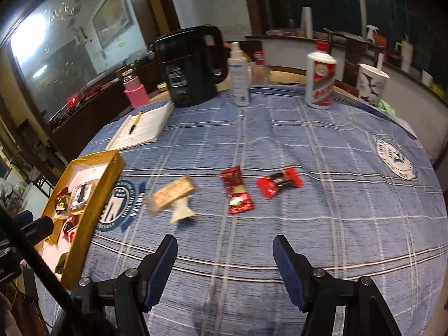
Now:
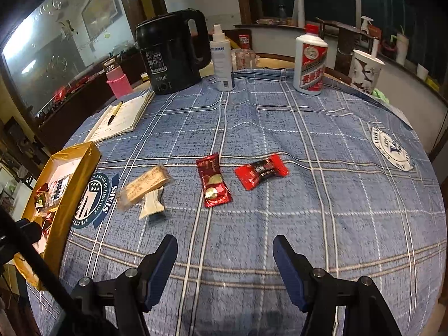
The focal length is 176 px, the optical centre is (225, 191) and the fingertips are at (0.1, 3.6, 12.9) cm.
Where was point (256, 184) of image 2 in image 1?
[275, 193]
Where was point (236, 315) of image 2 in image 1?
[257, 307]
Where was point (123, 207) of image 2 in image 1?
[152, 213]
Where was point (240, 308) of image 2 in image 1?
[262, 301]
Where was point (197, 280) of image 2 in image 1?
[224, 277]
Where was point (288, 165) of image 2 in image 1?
[302, 177]
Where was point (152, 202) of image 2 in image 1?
[181, 208]
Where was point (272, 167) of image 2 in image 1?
[289, 179]
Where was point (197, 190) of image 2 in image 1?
[223, 198]
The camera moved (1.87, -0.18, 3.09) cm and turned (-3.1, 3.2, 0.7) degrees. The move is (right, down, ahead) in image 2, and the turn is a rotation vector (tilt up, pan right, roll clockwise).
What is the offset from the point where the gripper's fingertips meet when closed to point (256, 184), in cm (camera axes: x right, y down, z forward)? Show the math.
In image 1: (275, 193)
Lens distortion: small
With the camera's turn undone = (275, 193) rotated by (3.1, -3.2, -0.7) degrees = (265, 183)
Disparity in x = 265 - 256 = 9 px, too small to triangulate
Depth by eye ≈ 21.7 cm
Right of the camera = (x - centre x) * depth / focal length = (256 - 225) * 21.7 / 176 = 3.8 cm
Down from the camera = (y - centre y) * depth / focal length = (184 - 191) * 21.7 / 176 = -0.9 cm
From the fingertips = (right, down, depth) - fingertips = (3.8, -0.9, 21.7) - (0.1, 3.6, 12.9) = (3.7, -4.5, 8.8) cm
Between the fingers? no
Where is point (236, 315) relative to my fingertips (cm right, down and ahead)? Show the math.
In image 1: (257, 307)
Lens distortion: too large to triangulate
Depth by eye ≈ 14.4 cm
Right of the camera ≈ 1.1 cm
Down from the camera ≈ 12.4 cm
From the fingertips = (right, down, depth) - fingertips = (1.1, 12.4, 14.4) - (0.1, 3.6, 12.9) = (1.0, 8.8, 1.5) cm
Between the fingers? no
